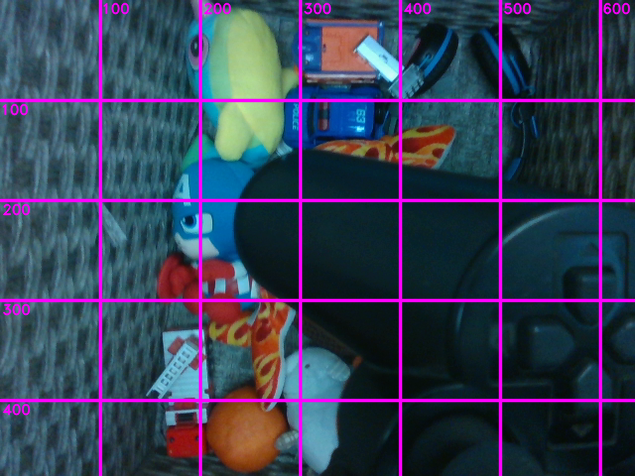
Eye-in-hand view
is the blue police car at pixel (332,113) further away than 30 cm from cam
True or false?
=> true
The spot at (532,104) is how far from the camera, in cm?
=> 57.4 cm
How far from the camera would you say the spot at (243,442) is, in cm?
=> 55.3 cm
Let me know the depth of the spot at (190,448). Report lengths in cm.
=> 59.2 cm
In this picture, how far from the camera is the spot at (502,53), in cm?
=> 56.6 cm
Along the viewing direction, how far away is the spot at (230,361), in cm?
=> 62.6 cm
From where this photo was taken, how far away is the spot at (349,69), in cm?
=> 57.1 cm
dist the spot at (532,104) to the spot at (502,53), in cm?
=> 5.6 cm
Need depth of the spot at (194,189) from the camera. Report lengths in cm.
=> 53.5 cm
